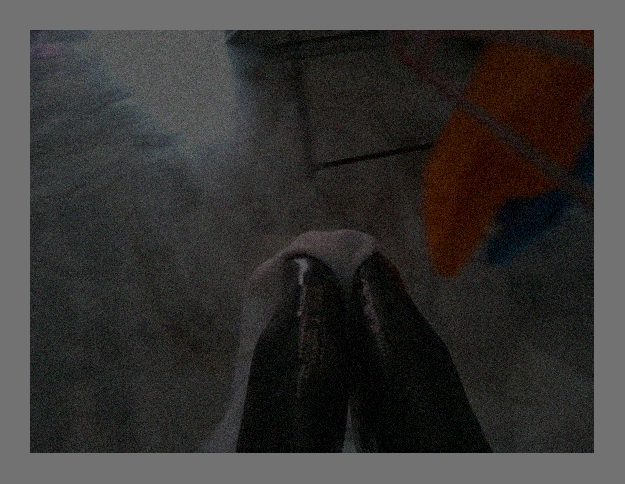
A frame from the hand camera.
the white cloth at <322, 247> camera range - 8 centimetres.
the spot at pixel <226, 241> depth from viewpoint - 95 centimetres.
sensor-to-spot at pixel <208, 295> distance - 87 centimetres.
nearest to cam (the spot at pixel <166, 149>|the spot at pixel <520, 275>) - The spot at pixel <520, 275>.
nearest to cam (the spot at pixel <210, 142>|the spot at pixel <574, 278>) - The spot at pixel <574, 278>.
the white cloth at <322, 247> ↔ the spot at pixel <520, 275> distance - 98 centimetres.
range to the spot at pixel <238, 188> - 106 centimetres.
